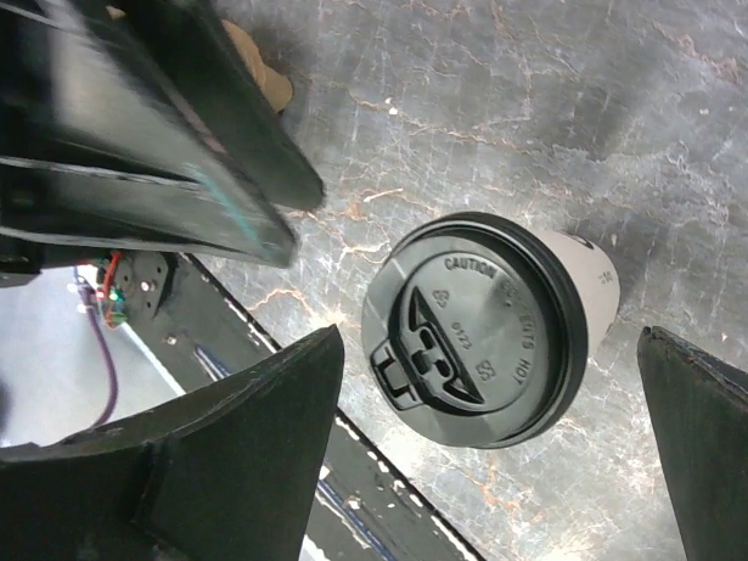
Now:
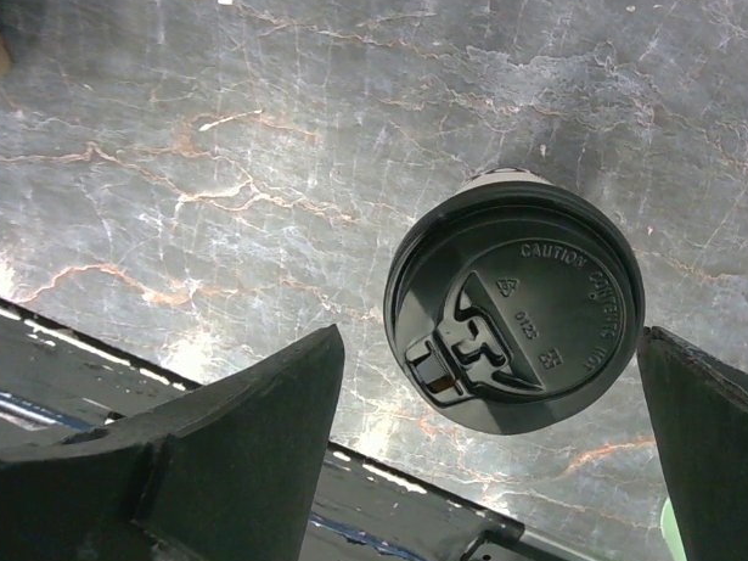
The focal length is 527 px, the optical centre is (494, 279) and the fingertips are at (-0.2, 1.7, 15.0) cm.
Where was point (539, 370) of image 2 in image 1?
[478, 382]
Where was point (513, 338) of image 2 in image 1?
[455, 350]
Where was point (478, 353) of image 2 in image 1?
[431, 364]
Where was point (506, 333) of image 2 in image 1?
[449, 345]
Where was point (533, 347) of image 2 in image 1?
[470, 357]
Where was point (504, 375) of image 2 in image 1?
[453, 386]
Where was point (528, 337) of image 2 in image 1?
[464, 347]
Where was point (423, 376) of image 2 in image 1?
[390, 382]
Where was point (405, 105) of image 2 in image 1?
[501, 191]
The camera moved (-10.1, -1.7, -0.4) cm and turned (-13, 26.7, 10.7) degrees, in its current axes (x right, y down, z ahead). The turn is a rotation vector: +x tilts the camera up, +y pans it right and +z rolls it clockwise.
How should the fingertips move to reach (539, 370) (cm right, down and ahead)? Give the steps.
In image 1: (478, 382)
Lens distortion: small
Corrected for the turn = (478, 382) rotated by (13, -26.7, -10.7) degrees = (223, 291)
Shift in x = 223 - 539 = -316 px
Pixels from centre = 223 - 494 = -271 px
Depth = (focal length * move right - pixels from centre * move ahead) / shift = (527 * (-10.1) - (-271) * (-0.4)) / (-316) = (-5322.7 - 108.4) / (-316) = -5431.1 / (-316) = 17.2 cm
Right of the camera = (x - centre x) * depth / focal length = (539 - 494) * 17.2 / 527 = 1.5 cm
Down from the camera = (y - centre y) * depth / focal length = (370 - 279) * 17.2 / 527 = 3.0 cm
From the fingertips = (right, down, depth) - fingertips = (1.5, 3.0, 17.2) - (-0.2, 1.7, 15.0) = (1.7, 1.3, 2.2) cm
If I closed now, would that point be between the fingertips? no
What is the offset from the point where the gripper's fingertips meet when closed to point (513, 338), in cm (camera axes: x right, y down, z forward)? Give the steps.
In image 1: (455, 350)
Lens distortion: small
Corrected for the turn = (455, 350) rotated by (13, -26.7, -10.7) degrees = (185, 263)
Shift in x = 185 - 513 = -328 px
Pixels from centre = 185 - 494 = -309 px
Depth = (focal length * move right - pixels from centre * move ahead) / shift = (527 * (-10.1) - (-309) * (-0.4)) / (-328) = (-5322.7 - 123.6) / (-328) = -5446.3 / (-328) = 16.6 cm
Right of the camera = (x - centre x) * depth / focal length = (513 - 494) * 16.6 / 527 = 0.6 cm
Down from the camera = (y - centre y) * depth / focal length = (338 - 279) * 16.6 / 527 = 1.9 cm
From the fingertips = (right, down, depth) - fingertips = (0.6, 1.9, 16.6) - (-0.2, 1.7, 15.0) = (0.8, 0.2, 1.6) cm
If I closed now, would that point be between the fingertips? maybe
